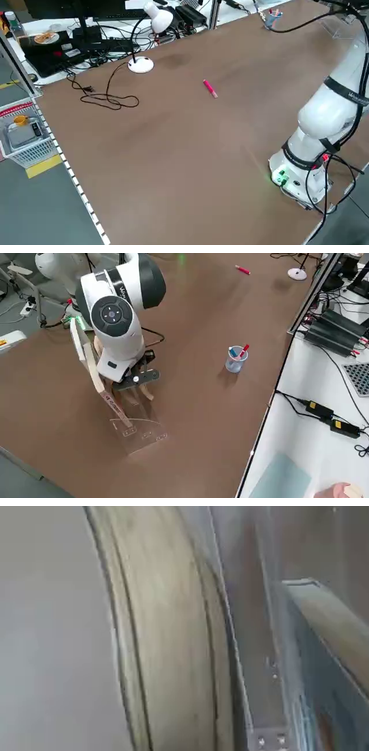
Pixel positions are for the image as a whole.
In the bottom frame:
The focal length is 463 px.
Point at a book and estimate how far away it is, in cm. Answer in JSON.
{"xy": [162, 688], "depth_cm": 9.1}
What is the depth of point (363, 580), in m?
0.36
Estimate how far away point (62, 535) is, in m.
0.37
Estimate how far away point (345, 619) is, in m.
0.22
